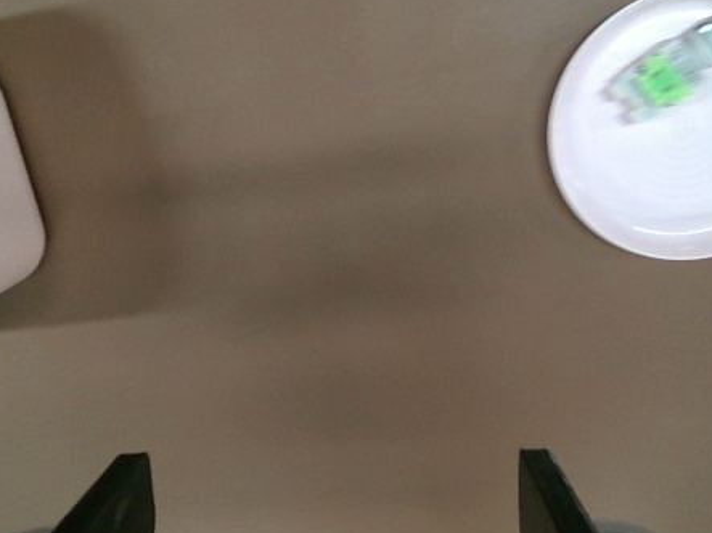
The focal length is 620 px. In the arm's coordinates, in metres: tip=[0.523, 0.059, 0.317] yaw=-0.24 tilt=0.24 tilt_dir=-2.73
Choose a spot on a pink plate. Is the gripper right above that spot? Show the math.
Pink plate: at (698, 119)
Where the gripper would land: (439, 207)
Gap right in the image: about 0.176 m
Gap up in the image: about 0.068 m
Image right, in the arm's axes = (cos(yaw), sin(yaw)) = (cos(-0.24), sin(-0.24)) = (0.971, -0.238)
Image up, in the arm's axes = (-sin(yaw), cos(yaw)) = (0.238, 0.971)
Move = gap right * image right + gap up * image up = 0.176 * (0.971, -0.238) + 0.068 * (0.238, 0.971) = (0.187, 0.024) m
New position = tip + move = (0.523, 0.059) + (0.187, 0.024) = (0.710, 0.083) m
Distance to move = sqrt(0.187^2 + 0.024^2) = 0.189 m
Lined up (within 0.02 m)? 0.189 >= 0.02, so no
